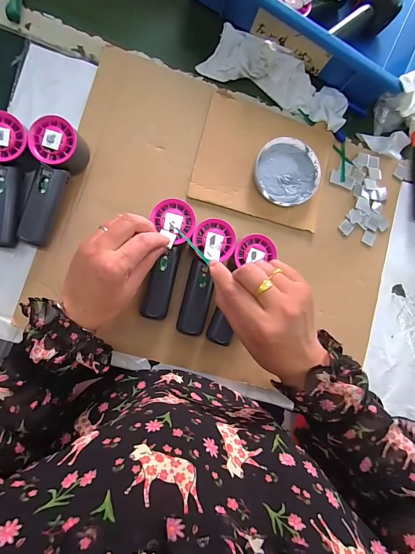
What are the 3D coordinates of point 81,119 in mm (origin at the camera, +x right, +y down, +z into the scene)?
(-177, -220, 407)

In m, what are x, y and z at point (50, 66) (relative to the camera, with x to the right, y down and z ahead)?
(-0.220, -0.295, 0.407)

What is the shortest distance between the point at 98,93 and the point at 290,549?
534 millimetres

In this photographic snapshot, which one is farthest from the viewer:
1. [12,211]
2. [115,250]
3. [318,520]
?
[12,211]

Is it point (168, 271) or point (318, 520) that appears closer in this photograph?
point (318, 520)

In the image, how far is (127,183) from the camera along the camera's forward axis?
0.42 metres

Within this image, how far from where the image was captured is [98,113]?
0.41m

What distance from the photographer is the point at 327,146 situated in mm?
467

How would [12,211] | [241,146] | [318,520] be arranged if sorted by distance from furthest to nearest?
[241,146] > [12,211] > [318,520]

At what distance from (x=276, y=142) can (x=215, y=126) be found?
0.313 ft

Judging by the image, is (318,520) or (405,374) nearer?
(318,520)

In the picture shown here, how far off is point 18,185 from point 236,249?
28.9cm

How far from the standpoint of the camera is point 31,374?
0.29m

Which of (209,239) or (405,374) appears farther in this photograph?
(405,374)

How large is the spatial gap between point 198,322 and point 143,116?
310 millimetres

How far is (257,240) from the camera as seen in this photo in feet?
1.26

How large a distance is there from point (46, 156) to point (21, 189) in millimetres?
58

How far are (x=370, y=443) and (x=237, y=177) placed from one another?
0.37 metres

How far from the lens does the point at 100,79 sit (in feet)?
1.36

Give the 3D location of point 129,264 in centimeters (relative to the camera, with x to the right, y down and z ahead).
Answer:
(-7.9, -1.3, 29.3)

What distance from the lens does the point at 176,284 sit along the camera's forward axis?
15.98 inches

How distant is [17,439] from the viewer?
0.937 feet

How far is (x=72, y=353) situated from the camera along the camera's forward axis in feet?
0.98
